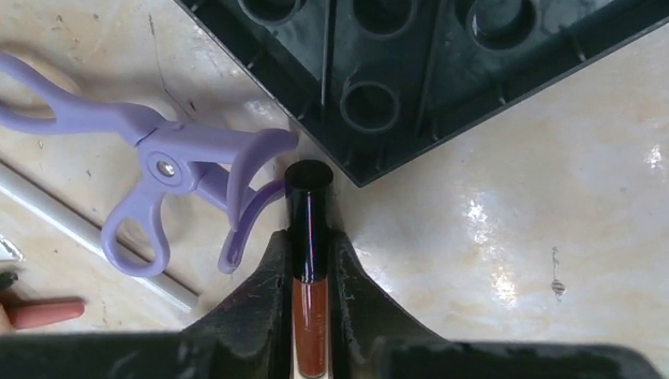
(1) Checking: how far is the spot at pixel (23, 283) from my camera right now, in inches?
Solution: 8.4in
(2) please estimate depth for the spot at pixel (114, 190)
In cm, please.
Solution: 15.6cm
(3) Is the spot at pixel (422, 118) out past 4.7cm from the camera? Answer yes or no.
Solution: yes
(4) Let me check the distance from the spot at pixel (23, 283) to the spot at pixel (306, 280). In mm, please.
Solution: 180mm
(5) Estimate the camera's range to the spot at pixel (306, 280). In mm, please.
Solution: 100mm
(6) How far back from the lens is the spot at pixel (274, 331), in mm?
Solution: 74mm
